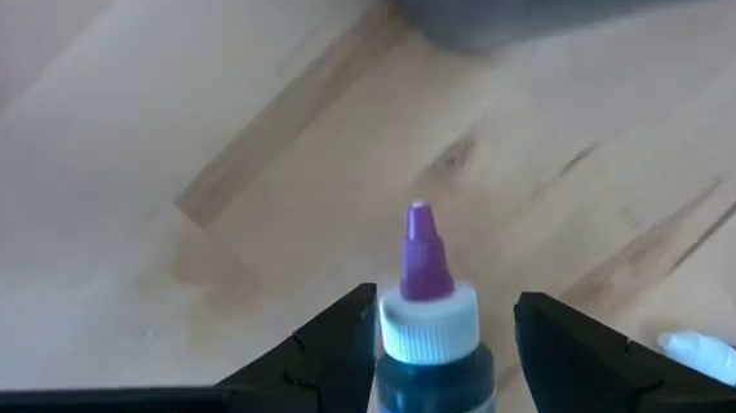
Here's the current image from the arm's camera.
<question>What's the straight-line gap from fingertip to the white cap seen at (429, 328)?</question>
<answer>12mm</answer>
